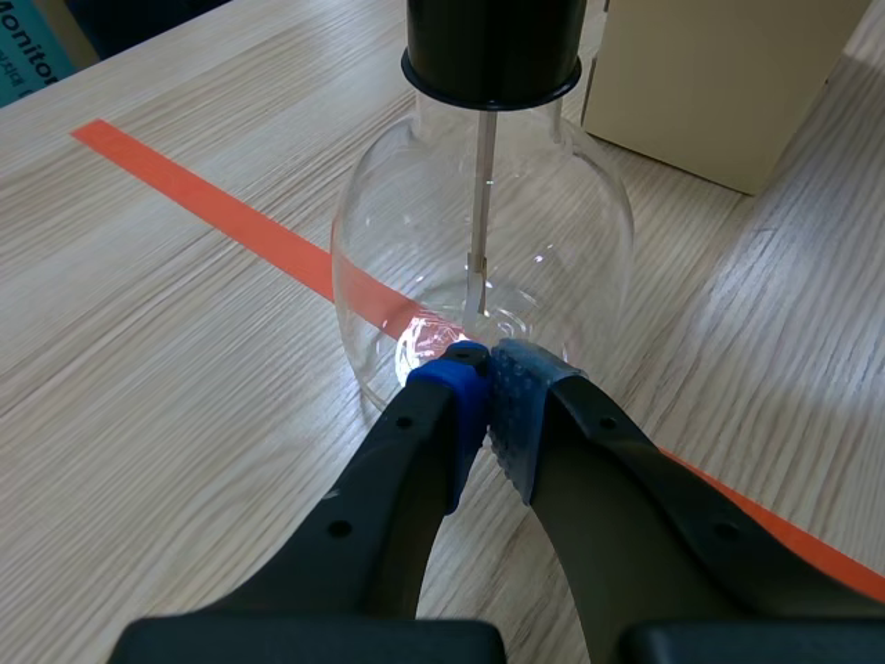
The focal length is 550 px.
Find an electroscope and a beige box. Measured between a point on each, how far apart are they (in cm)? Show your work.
Electroscope: pixel (487, 235), depth: about 13.2 cm
Beige box: pixel (712, 76), depth: about 23.8 cm
Offset across the image: about 14.2 cm
Depth offset = 23.8 - 13.2 = 10.6 cm
Total distance = sqrt(offset across the image^2 + depth offset^2) = sqrt(14.2^2 + 10.6^2) = 17.7 cm
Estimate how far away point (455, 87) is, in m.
0.111
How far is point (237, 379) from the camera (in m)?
0.208
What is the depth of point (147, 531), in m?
0.176
